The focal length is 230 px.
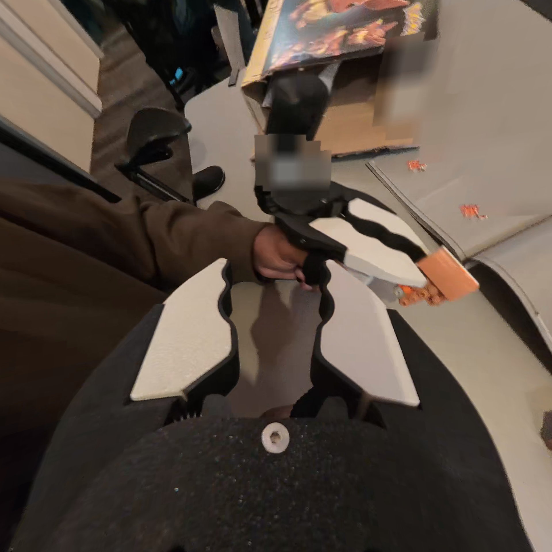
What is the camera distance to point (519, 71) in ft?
0.997

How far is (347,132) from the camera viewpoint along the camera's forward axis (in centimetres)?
35.8

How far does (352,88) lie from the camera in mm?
383

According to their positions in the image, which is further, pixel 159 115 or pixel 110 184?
pixel 110 184

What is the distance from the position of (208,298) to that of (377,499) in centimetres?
7.7

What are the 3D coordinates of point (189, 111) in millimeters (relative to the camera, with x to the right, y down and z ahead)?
(-194, -368, 516)

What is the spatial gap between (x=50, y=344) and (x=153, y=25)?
194.6cm

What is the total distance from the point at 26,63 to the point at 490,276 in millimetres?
3392

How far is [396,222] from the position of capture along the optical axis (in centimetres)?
19.1

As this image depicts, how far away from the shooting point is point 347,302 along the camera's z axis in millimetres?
95

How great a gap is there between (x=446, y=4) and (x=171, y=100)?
2367 mm

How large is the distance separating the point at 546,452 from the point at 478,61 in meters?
0.475

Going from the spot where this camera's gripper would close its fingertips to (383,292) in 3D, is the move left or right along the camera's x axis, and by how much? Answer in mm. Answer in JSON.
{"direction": "right", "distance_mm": 129}

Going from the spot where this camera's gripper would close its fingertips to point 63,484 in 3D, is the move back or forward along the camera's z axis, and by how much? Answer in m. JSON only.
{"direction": "back", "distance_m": 0.099}

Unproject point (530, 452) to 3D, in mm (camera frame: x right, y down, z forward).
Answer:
(221, 153, 201)

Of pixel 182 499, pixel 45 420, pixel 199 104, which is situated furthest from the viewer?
pixel 199 104

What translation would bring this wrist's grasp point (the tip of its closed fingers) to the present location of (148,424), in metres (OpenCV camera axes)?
(-0.030, 0.044, -0.089)

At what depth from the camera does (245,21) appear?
152.0cm

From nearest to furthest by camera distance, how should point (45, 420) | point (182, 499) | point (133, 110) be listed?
point (182, 499) < point (45, 420) < point (133, 110)

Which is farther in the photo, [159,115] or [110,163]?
[110,163]

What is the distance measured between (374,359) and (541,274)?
0.775 ft

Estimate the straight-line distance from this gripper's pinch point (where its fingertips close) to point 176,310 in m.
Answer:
0.071

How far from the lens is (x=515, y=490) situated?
0.647 ft

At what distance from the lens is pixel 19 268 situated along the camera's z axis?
19.6 cm

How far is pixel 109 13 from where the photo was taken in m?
3.092

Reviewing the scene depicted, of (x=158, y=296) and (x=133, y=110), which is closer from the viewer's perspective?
(x=158, y=296)

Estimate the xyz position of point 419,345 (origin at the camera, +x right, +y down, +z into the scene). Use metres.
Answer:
(0.048, 0.023, 0.078)
